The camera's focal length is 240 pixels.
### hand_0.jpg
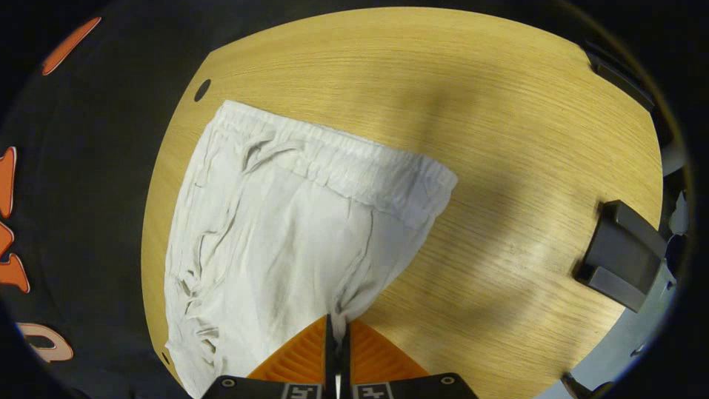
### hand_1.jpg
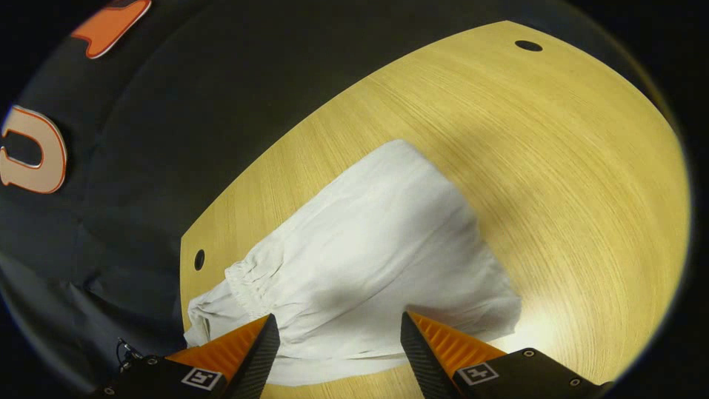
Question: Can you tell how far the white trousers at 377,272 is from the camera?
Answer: 207 millimeters

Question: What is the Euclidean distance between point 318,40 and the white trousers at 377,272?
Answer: 386 millimeters

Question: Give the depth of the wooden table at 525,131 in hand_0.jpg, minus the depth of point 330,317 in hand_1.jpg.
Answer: -91 millimeters

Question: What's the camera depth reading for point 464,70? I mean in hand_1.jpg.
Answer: 303 millimeters

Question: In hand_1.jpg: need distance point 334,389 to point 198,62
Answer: 535 millimeters

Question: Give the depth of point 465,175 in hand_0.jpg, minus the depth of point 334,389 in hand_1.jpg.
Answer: -61 millimeters

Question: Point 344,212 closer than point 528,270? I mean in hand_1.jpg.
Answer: nope

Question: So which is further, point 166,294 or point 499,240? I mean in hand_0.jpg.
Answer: point 166,294

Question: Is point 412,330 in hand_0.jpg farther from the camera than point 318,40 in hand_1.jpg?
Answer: nope

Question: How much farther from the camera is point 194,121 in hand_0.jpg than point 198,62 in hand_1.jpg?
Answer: 84 millimeters

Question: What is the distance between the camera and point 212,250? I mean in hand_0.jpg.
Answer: 215 millimeters

